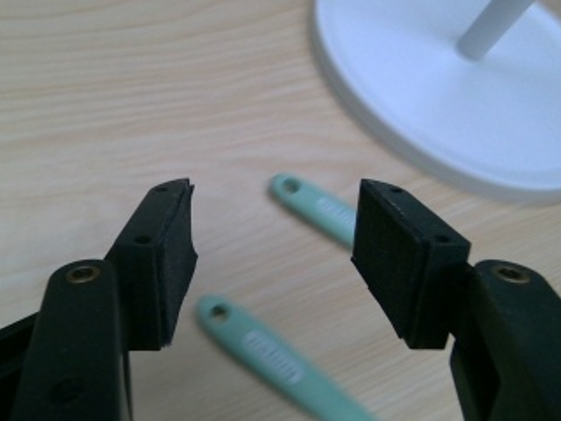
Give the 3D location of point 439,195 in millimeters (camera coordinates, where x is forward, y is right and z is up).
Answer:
(205, 82, 8)

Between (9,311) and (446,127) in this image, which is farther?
(446,127)

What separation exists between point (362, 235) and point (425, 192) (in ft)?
0.35

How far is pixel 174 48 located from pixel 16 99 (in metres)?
0.08

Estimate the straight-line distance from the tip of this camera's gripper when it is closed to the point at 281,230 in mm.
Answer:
55

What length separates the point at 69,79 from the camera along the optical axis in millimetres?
173

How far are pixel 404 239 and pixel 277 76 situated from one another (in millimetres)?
152

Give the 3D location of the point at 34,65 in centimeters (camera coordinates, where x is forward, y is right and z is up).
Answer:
(17.2, -11.7, 6.9)

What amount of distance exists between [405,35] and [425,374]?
7.73 inches

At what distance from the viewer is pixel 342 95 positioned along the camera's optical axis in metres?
0.21

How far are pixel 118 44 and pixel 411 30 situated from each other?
0.18m

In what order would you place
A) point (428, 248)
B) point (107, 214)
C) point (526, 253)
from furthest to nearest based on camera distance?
point (526, 253) > point (107, 214) > point (428, 248)

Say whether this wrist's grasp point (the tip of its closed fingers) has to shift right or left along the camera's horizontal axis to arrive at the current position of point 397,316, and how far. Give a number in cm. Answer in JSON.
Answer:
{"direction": "right", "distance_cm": 2.6}

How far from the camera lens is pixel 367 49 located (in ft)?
0.74

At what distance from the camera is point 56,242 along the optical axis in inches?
5.47

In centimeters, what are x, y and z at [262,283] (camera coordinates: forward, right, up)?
(15.6, -0.8, -3.0)

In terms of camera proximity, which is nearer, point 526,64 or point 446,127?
point 446,127

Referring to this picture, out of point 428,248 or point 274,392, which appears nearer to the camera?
point 428,248

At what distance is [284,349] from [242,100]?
124 millimetres

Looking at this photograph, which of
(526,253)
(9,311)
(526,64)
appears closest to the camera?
(9,311)

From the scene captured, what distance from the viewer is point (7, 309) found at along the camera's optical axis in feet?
0.41

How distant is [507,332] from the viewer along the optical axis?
2.41 inches

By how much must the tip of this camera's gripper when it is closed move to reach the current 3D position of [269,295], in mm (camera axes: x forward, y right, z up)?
(40, -5, -27)

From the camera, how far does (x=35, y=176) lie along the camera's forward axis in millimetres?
148

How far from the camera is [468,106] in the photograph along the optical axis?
0.23 metres

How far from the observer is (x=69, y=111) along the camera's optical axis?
0.17 meters

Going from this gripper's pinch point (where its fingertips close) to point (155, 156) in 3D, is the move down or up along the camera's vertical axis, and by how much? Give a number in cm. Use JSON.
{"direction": "up", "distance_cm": 3.2}
